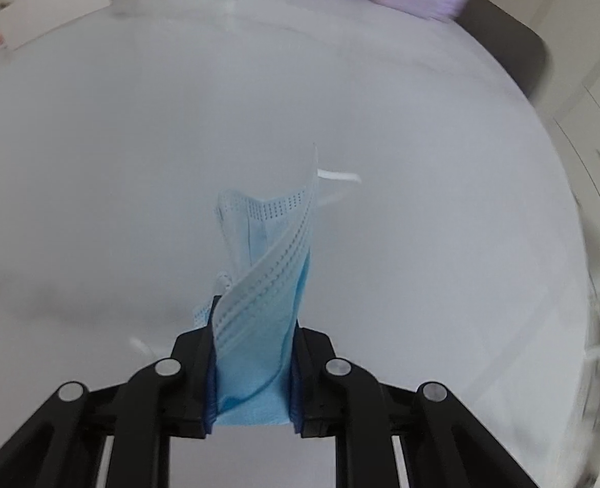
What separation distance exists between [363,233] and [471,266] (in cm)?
11.6

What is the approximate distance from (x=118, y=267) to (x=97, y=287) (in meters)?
0.02

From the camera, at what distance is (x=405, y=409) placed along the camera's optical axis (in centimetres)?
7.1

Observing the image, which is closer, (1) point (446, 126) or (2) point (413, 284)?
(2) point (413, 284)

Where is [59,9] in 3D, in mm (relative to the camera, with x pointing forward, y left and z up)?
(274, 353, 367)

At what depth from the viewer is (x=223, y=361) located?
0.278ft

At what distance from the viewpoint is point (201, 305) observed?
21.5 centimetres

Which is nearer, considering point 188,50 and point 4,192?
point 4,192

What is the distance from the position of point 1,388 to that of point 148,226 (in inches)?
7.94

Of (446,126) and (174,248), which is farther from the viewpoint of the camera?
(446,126)

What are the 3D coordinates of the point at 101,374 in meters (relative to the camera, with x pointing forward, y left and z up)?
(0.182, 0.140, -0.098)

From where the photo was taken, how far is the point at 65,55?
28.1 cm

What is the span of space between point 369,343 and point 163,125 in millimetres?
263

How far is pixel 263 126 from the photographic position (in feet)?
0.92

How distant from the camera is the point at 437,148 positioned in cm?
31.1

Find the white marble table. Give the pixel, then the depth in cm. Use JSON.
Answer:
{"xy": [77, 208], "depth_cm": 22.0}

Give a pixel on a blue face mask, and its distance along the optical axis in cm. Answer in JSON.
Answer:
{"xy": [262, 290], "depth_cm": 8.9}

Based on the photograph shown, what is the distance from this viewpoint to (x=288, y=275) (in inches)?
3.62

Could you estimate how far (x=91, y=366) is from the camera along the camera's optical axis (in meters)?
0.18
